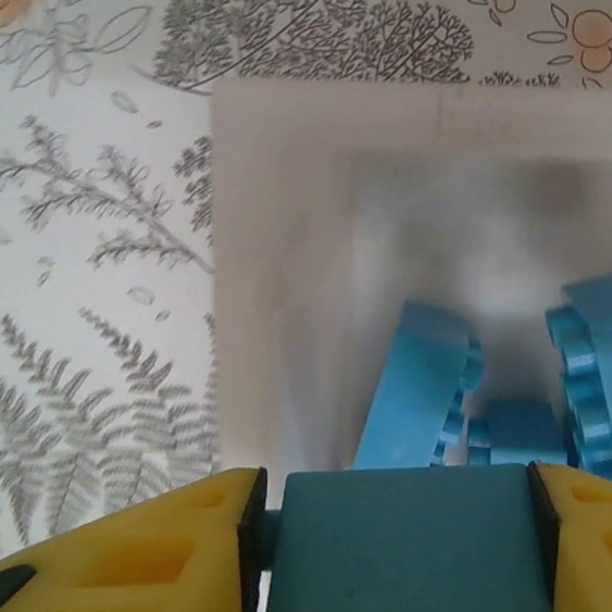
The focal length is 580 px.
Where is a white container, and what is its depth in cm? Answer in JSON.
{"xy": [364, 197], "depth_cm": 16.9}
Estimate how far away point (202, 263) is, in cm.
18.1
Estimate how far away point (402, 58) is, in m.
0.16
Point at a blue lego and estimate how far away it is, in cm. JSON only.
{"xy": [433, 358], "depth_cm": 14.3}
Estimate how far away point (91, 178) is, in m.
0.18
